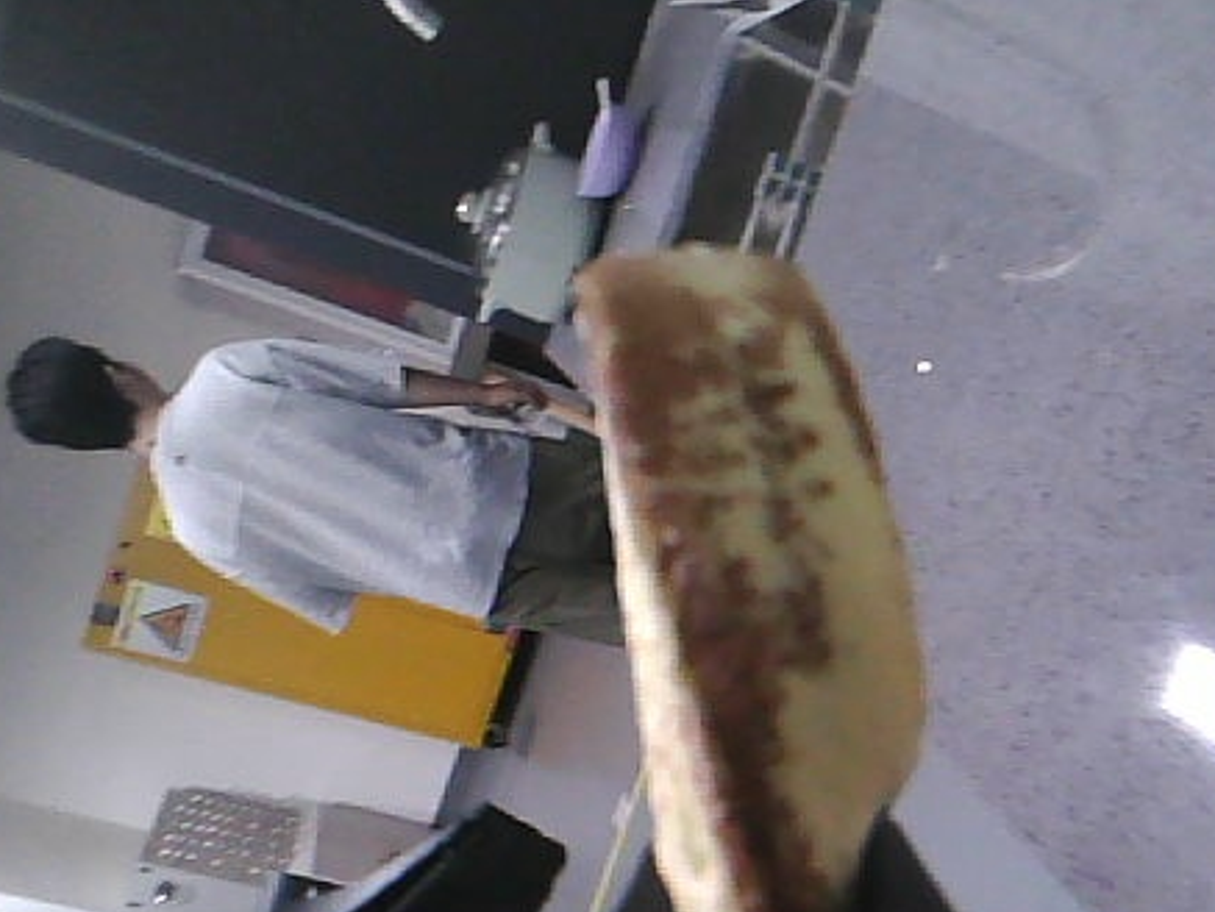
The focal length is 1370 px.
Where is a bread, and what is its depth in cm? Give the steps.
Position in the image: (765, 576)
Edges: (631, 651), (912, 611)
Size in the image = √((912 - 631)² + (651 - 611)²) = 284 px
Real size ≈ 2.0 cm
Depth = focal length × real size / size in the image = 1370 × 2.0 / 284 = 9.6 cm
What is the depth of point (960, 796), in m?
0.548
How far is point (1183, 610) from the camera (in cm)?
45.6
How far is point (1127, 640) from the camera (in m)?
0.478
